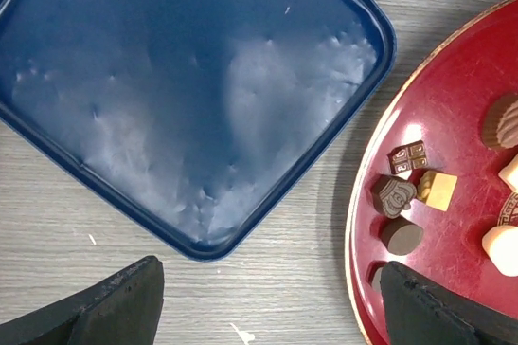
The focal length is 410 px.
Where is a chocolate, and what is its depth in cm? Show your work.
Position in the image: (509, 116)
Opposite edges: (500, 148), (517, 95)
Apparent span = √((517 − 500)² + (148 − 95)²) = 56 px
Actual span ≈ 3.3 cm
Depth = focal length × actual span / apparent span = 410 × 3.3 / 56 = 24.2 cm
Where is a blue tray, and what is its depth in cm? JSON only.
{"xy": [184, 92], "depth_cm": 24.1}
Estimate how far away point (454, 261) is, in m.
0.289
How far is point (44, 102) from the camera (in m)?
0.234
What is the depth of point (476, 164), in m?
0.272
